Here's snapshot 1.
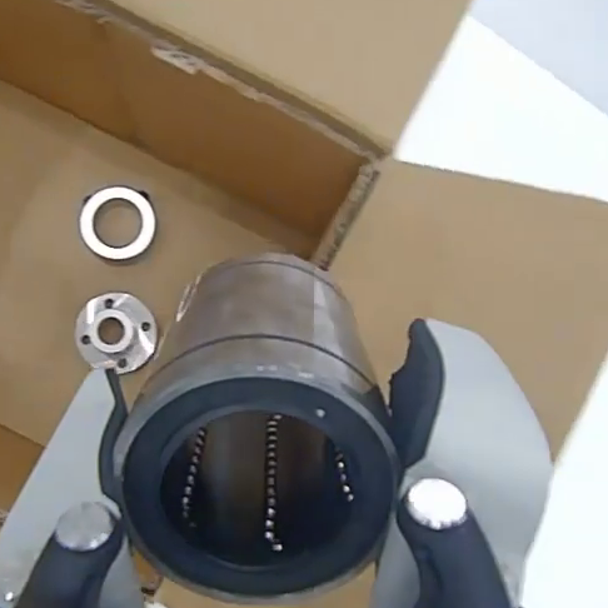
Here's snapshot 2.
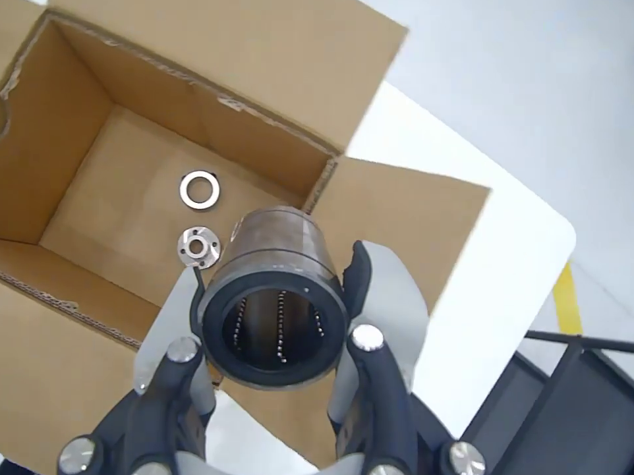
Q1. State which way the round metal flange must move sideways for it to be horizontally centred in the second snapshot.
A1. Right

